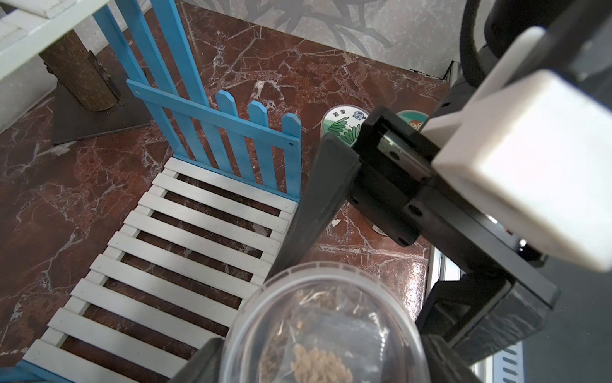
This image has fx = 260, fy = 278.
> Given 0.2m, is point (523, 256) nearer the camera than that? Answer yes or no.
Yes.
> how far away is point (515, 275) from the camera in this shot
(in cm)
Around 9.9cm.
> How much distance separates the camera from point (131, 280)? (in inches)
Around 13.2in.
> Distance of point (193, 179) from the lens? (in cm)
Around 41.8cm.
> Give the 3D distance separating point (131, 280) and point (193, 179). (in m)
Around 0.152m.
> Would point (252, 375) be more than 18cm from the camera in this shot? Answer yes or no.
No.
